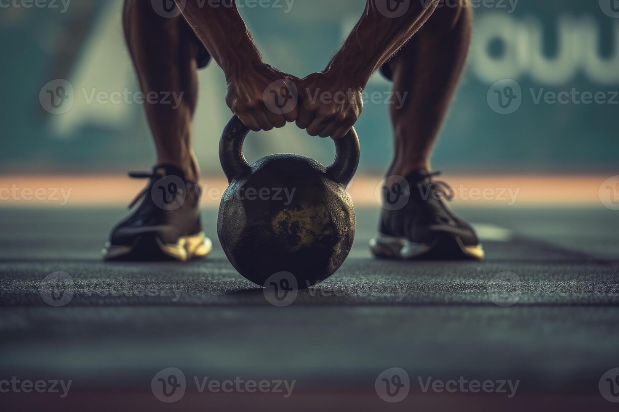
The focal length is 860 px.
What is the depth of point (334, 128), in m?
1.085
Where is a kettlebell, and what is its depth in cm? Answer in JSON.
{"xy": [285, 210], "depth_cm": 107.3}
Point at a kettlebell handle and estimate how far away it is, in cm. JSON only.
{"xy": [242, 167], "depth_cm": 112.4}
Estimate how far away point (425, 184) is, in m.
1.462
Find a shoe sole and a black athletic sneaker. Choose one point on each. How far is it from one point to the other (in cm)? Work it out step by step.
Shoe sole: at (424, 249), depth ~ 141.5 cm
Black athletic sneaker: at (421, 222), depth ~ 142.6 cm
Gap in the image plane ~ 4.5 cm
Depth gap = 142.6 - 141.5 = 1.1 cm
Total distance = sqrt(gap in the image plane**2 + depth gap**2) = sqrt(4.5**2 + 1.1**2) = 4.6 cm
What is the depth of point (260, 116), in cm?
107.0
